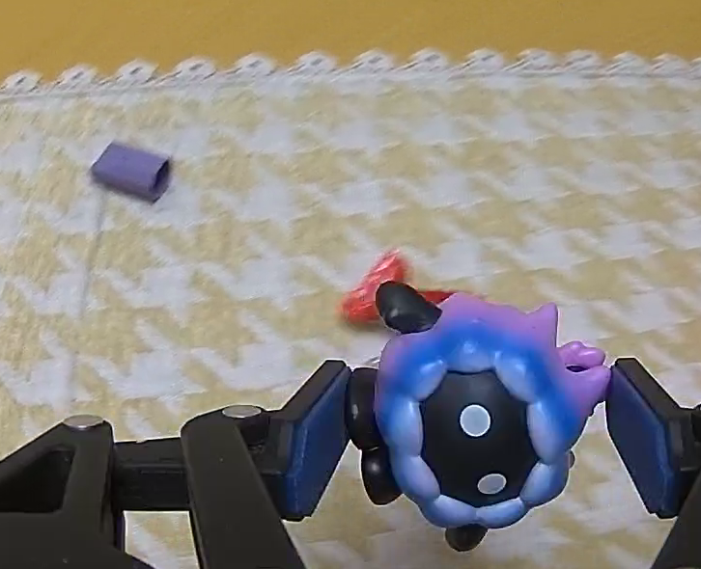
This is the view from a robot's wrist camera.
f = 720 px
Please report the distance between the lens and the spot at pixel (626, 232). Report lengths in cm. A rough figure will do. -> 36 cm
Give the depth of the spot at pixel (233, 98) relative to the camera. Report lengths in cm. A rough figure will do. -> 38 cm
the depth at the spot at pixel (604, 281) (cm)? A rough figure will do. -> 34 cm
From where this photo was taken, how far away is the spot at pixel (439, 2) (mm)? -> 458 mm
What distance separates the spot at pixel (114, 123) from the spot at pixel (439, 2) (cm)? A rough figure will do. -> 23 cm
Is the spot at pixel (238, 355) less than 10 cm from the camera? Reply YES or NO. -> NO
